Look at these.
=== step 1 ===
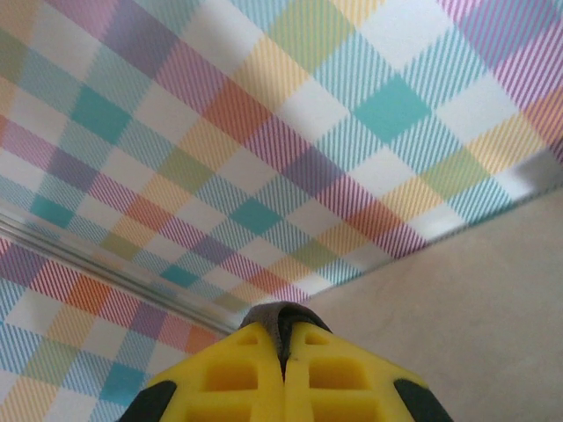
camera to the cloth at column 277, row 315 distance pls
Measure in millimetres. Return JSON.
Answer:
{"value_mm": 87}
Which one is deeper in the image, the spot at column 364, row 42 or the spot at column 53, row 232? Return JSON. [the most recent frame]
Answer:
{"value": "spot at column 53, row 232"}
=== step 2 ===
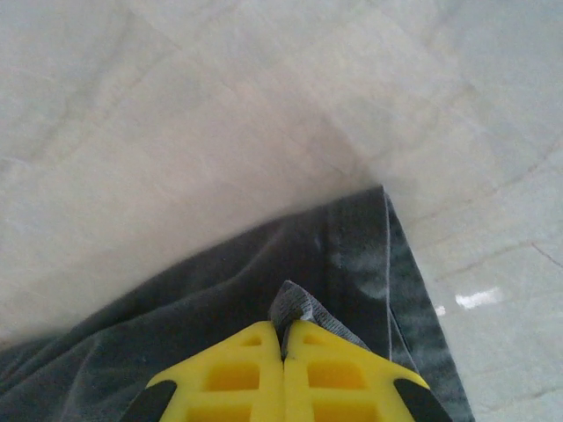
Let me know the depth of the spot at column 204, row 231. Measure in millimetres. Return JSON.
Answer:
{"value_mm": 160}
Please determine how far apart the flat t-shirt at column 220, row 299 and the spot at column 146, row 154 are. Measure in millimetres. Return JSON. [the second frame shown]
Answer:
{"value_mm": 74}
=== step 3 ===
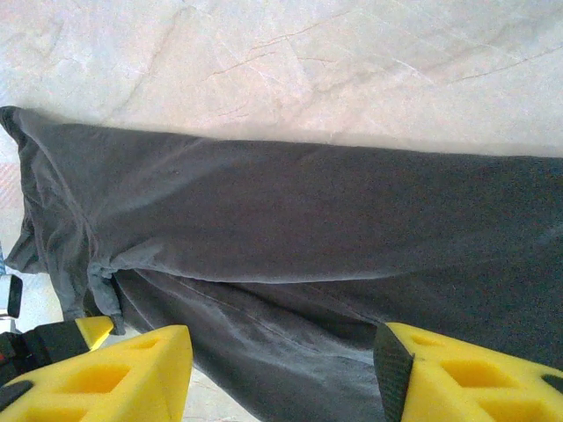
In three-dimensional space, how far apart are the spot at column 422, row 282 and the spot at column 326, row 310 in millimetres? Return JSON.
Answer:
{"value_mm": 67}
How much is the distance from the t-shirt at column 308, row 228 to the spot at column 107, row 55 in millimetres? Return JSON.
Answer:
{"value_mm": 274}
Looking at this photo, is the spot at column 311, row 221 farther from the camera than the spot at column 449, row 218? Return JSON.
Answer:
{"value": true}
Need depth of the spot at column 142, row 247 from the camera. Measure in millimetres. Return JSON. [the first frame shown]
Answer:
{"value_mm": 880}
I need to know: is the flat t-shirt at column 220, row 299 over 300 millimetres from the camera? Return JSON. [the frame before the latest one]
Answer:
{"value": false}
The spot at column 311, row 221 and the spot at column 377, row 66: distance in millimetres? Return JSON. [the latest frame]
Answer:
{"value_mm": 104}
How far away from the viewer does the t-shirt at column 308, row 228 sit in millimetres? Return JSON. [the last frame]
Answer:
{"value_mm": 238}
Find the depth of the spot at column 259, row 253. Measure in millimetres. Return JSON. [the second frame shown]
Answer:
{"value_mm": 152}
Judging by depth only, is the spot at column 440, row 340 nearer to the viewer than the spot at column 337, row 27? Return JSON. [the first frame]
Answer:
{"value": false}
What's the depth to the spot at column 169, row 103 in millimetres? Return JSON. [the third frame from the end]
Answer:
{"value_mm": 573}
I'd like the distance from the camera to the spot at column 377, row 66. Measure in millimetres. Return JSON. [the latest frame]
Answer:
{"value_mm": 197}
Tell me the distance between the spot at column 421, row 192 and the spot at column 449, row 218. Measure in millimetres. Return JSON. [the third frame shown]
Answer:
{"value_mm": 21}
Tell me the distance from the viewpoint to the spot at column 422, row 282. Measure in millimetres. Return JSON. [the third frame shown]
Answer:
{"value_mm": 200}
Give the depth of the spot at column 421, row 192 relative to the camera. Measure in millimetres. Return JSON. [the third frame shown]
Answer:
{"value_mm": 195}
